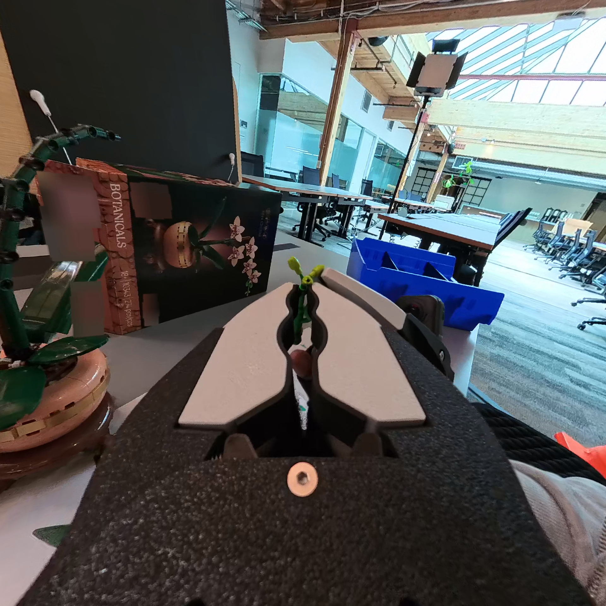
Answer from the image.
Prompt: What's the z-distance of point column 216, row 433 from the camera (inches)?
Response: 2.4 inches

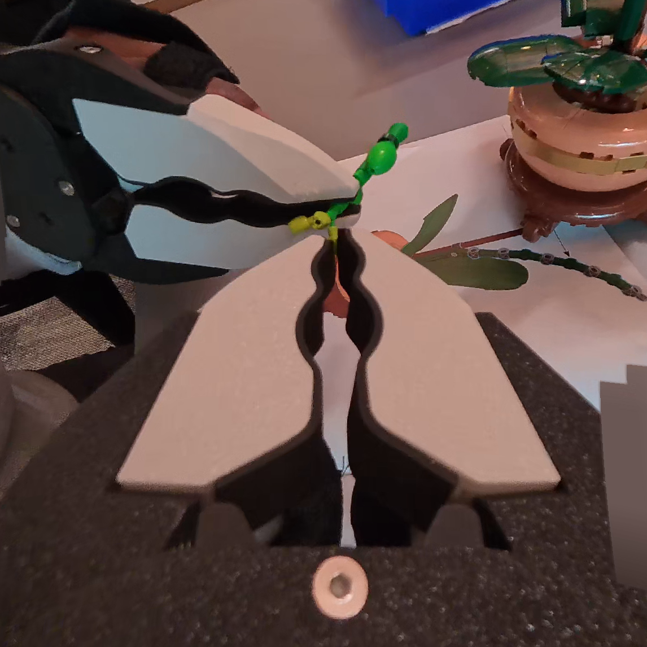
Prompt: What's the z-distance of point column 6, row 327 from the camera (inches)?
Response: 53.3 inches

